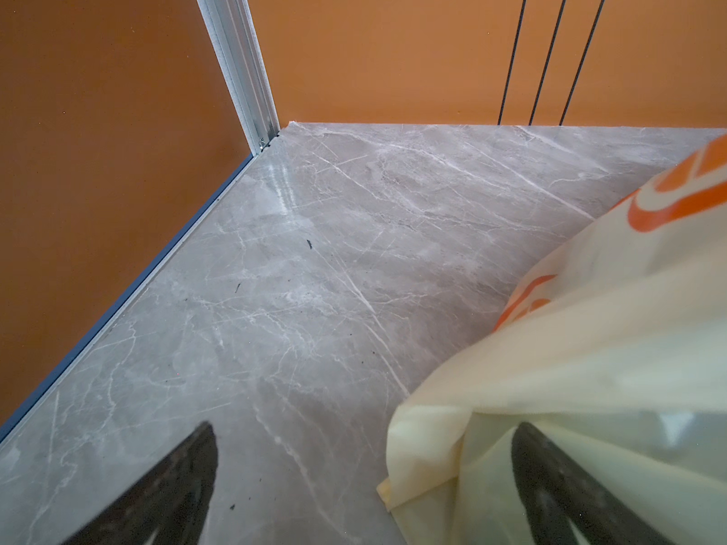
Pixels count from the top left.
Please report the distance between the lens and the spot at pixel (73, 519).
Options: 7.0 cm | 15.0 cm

15.0 cm

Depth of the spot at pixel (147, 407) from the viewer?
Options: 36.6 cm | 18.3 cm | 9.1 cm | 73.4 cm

18.3 cm

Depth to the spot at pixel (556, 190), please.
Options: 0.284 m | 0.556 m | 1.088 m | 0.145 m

0.284 m

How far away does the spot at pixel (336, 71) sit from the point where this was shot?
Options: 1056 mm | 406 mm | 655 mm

406 mm

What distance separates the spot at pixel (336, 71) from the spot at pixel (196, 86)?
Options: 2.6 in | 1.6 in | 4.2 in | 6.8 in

6.8 in

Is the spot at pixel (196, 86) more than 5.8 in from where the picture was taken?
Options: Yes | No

Yes

